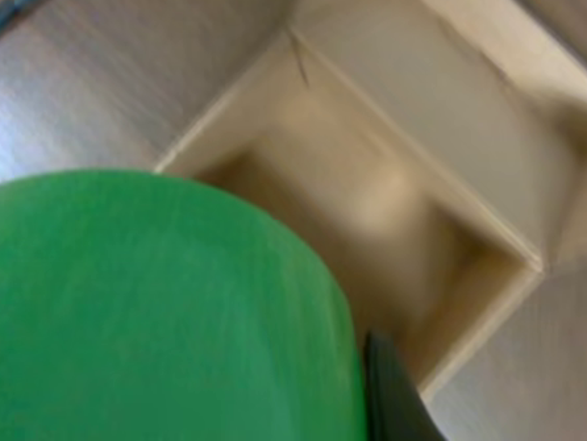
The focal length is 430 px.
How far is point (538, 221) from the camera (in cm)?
25.3
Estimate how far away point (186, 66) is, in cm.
33.5
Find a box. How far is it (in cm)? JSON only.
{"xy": [417, 130], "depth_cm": 25.4}
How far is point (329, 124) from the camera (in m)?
0.33
